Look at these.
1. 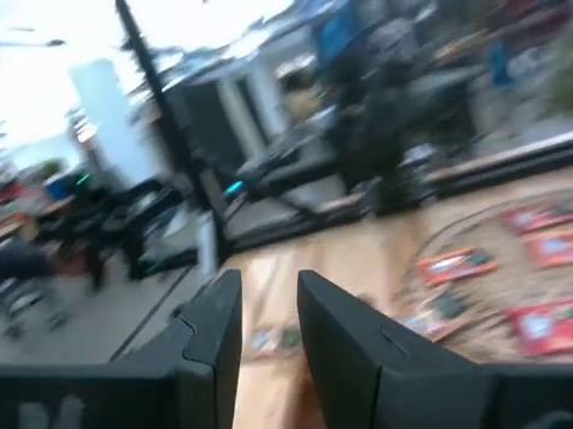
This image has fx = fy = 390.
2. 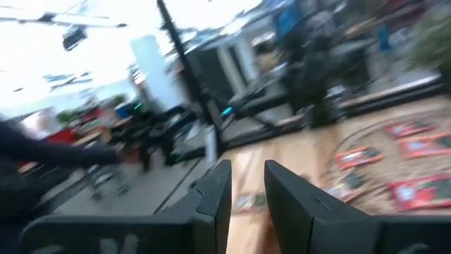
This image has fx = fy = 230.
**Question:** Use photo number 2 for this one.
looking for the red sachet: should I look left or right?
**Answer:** Right

